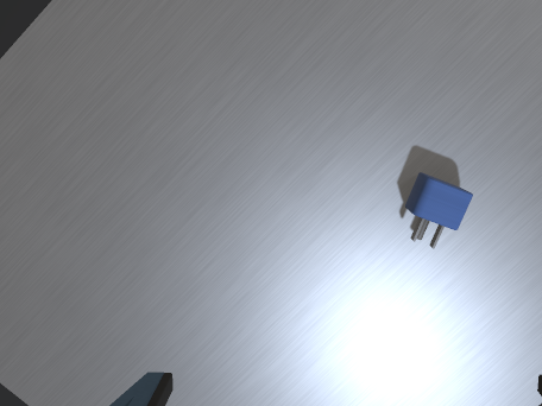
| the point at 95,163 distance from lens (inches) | 13 |
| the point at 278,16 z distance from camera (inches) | 12 |
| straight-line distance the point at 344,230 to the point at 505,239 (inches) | 4 |
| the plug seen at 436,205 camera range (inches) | 12 |
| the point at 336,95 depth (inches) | 13 |
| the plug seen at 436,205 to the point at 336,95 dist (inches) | 3 |
